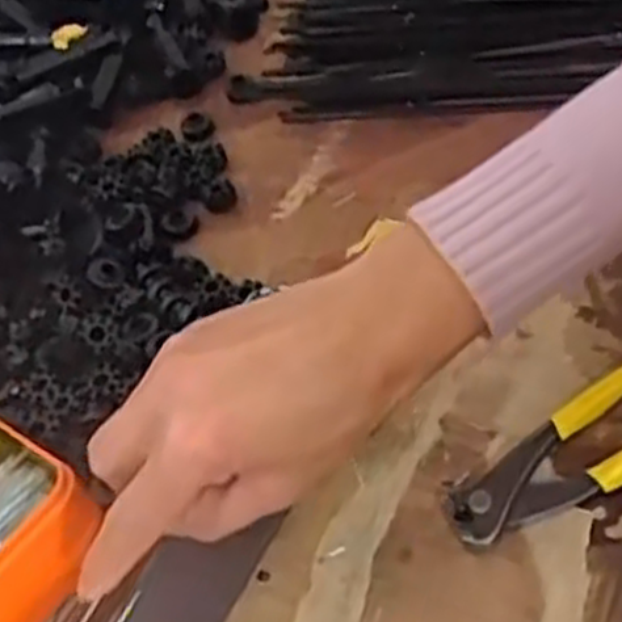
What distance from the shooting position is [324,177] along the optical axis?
1.866ft

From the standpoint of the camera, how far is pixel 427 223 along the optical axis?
1.227ft

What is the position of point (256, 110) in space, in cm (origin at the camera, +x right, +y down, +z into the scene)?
(-3.2, -12.1, 61.1)

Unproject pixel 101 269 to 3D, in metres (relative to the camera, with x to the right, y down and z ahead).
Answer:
(-0.105, -0.022, 0.533)

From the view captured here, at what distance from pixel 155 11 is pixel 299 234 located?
8.73 inches

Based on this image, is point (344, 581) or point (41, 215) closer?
point (344, 581)

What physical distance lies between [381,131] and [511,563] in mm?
271

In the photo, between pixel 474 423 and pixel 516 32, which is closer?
pixel 474 423

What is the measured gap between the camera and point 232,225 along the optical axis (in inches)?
22.31

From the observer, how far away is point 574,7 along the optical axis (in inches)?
22.76

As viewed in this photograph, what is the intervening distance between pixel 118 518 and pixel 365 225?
218 mm

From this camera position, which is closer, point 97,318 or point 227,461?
point 227,461

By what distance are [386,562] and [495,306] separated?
0.401 ft

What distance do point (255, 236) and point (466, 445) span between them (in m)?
0.179

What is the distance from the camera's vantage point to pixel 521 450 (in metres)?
0.417

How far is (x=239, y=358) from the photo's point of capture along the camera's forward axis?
0.364 m

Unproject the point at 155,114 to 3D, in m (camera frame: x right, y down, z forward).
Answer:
(-0.094, -0.121, 0.631)

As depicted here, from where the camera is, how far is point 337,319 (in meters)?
0.368

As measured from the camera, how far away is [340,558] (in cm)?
42.3

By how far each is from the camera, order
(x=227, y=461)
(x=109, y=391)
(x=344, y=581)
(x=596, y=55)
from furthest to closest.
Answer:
(x=596, y=55) → (x=109, y=391) → (x=344, y=581) → (x=227, y=461)

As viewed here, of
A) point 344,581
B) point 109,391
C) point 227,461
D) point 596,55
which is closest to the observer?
point 227,461

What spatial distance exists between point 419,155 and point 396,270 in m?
0.202

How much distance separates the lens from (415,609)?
405mm
